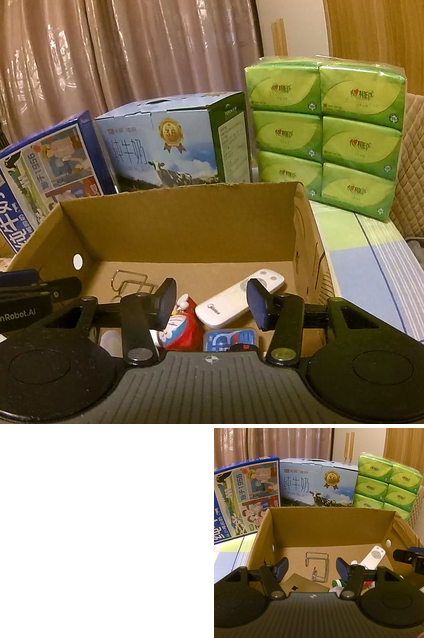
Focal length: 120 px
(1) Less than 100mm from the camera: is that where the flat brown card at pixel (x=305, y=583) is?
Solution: no
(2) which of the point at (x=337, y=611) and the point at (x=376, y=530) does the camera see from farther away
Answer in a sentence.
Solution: Depth comparison of the point at (x=337, y=611) and the point at (x=376, y=530): the farther is the point at (x=376, y=530).
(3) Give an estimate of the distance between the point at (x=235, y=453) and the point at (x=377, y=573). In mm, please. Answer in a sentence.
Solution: The point at (x=235, y=453) and the point at (x=377, y=573) sit about 1467mm from each other.
